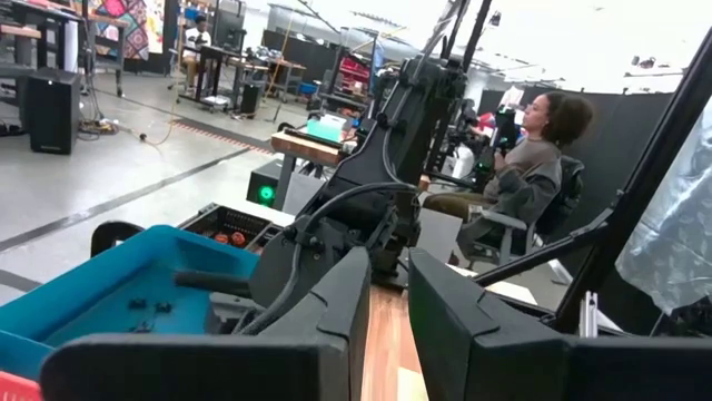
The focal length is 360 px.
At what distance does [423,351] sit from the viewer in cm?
8.4

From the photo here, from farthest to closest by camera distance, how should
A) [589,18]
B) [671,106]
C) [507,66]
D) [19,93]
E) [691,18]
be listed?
[507,66] → [589,18] → [691,18] → [19,93] → [671,106]

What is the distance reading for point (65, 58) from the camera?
11.153 feet

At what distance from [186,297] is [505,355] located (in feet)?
1.768

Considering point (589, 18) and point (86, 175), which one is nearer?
point (86, 175)

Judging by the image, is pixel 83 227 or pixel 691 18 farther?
pixel 691 18

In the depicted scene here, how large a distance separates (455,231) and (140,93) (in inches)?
211.98

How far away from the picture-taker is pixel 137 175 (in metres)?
2.868

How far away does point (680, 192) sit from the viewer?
2192 mm

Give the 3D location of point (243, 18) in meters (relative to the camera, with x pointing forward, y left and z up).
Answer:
(4.886, 1.573, 2.524)

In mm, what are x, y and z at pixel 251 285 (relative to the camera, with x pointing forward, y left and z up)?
(276, 81, -63)

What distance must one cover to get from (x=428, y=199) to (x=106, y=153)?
2.905 m

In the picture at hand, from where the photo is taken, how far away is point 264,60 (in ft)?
16.700

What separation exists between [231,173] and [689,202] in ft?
11.421

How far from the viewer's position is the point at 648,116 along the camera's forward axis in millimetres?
2672

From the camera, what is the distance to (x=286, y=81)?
16.842 feet

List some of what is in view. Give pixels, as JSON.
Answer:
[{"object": "person", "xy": [523, 167]}]

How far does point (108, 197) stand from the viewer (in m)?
2.436
